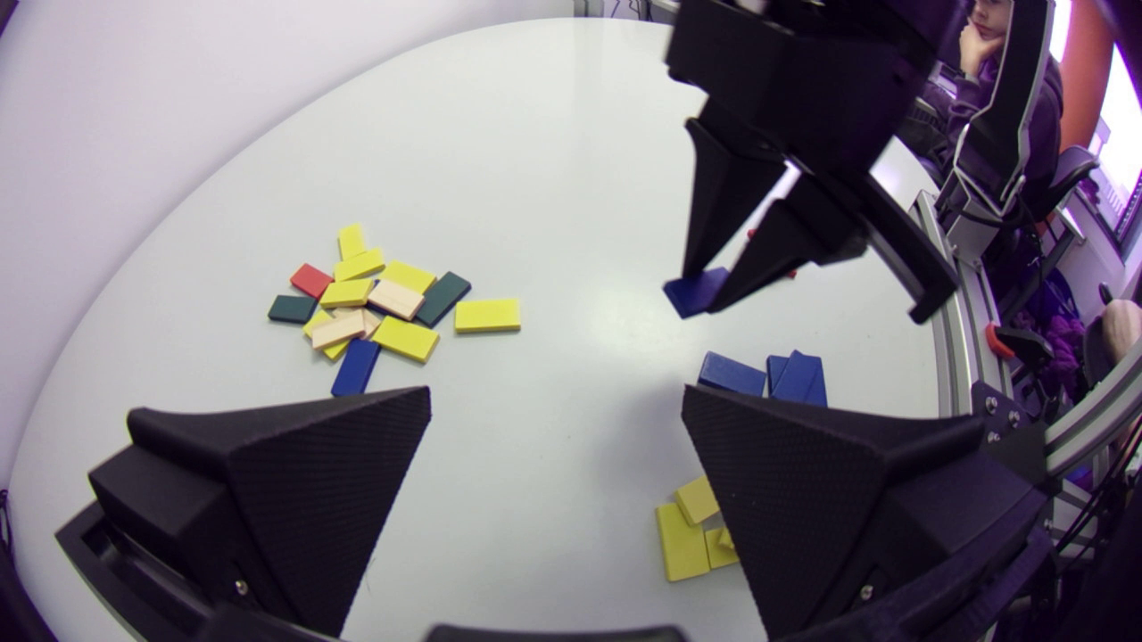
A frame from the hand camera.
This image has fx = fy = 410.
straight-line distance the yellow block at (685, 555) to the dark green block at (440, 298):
216 mm
